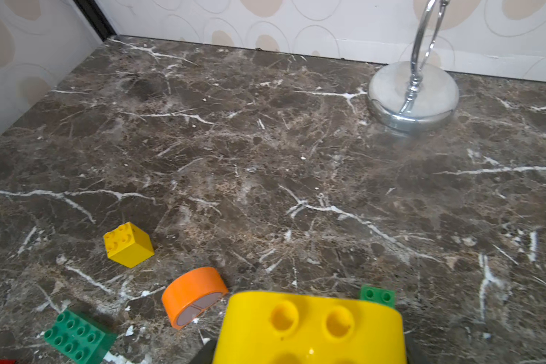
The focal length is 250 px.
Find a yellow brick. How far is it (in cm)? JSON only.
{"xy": [127, 241], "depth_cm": 28.5}
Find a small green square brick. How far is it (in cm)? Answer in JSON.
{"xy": [78, 336], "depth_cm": 26.1}
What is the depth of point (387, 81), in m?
0.415
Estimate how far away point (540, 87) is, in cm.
41.3
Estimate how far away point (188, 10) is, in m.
0.538
